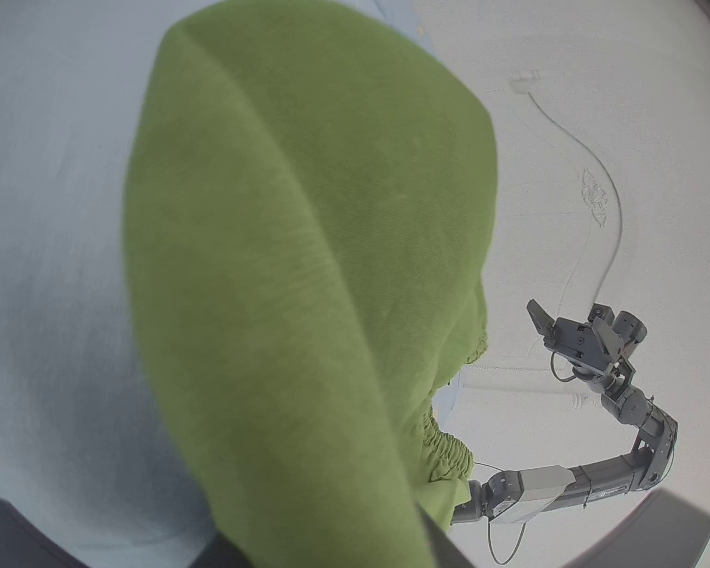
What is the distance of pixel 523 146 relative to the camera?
70.3 centimetres

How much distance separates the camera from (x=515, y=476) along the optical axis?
0.996 feet

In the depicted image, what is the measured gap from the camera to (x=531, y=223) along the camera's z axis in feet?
2.261

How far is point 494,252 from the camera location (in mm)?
757

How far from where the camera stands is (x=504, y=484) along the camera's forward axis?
11.80 inches

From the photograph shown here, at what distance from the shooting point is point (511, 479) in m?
0.303

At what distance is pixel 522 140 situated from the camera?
0.707 metres

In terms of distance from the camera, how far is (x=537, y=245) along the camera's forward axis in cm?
68.4

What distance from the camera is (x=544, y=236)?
0.669 m
